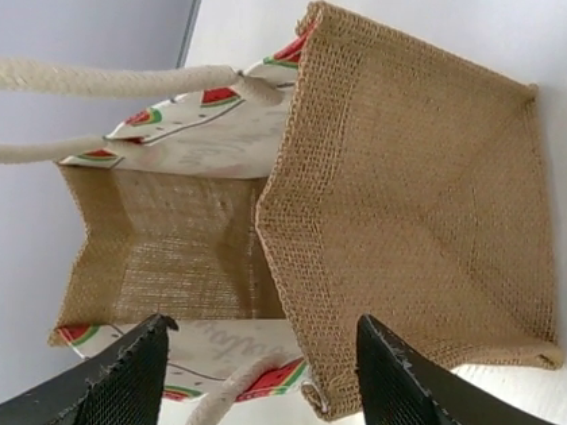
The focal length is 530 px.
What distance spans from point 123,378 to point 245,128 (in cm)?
19.2

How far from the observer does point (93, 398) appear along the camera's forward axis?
0.274ft

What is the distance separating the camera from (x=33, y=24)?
52.0 cm

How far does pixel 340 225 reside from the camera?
18.9cm

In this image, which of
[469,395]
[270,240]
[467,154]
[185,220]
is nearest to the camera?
[469,395]

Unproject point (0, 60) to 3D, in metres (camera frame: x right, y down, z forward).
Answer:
(-0.081, -0.043, 0.152)

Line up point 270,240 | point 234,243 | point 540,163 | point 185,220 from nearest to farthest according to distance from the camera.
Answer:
point 270,240 < point 540,163 < point 185,220 < point 234,243

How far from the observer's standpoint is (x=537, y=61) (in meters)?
0.27

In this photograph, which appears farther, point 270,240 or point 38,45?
point 38,45

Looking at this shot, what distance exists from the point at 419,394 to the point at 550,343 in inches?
6.81

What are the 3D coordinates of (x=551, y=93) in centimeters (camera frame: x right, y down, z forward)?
(13.1, -5.8, 26.4)

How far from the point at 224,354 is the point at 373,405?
15.4cm

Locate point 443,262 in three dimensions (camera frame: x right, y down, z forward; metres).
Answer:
(0.065, 0.021, 0.216)

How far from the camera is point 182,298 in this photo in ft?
1.08

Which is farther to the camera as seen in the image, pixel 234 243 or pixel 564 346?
pixel 234 243

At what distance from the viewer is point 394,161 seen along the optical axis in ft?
0.66

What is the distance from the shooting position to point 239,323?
1.069 feet

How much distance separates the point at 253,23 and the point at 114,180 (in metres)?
0.21

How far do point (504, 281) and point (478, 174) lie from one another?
48mm

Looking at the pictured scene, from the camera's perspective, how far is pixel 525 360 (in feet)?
0.74

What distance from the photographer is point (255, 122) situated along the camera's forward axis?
0.860 feet

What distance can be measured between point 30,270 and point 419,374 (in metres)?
0.59

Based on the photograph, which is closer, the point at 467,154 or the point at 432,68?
the point at 432,68
